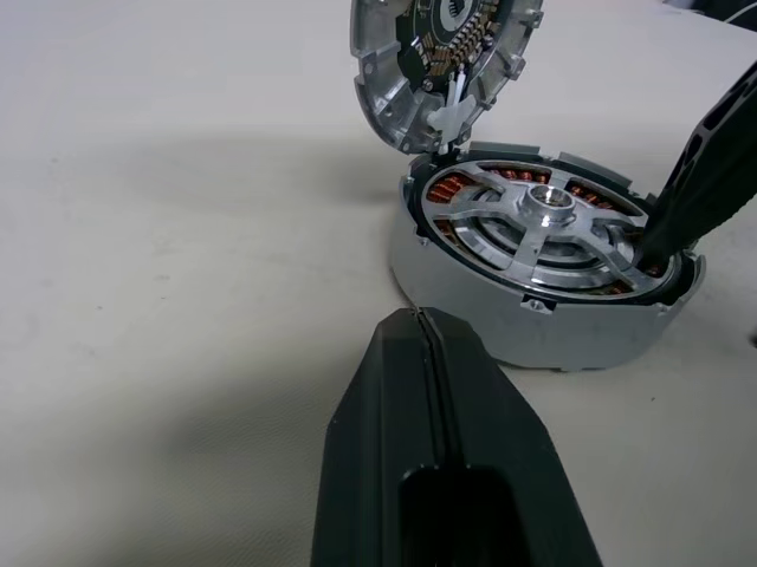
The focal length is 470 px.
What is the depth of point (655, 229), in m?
0.136
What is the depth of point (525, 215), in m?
0.146
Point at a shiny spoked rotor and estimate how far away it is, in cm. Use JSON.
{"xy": [539, 229], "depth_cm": 14.2}
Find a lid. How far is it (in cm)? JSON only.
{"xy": [438, 59], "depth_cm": 15.3}
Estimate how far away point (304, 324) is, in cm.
13.7
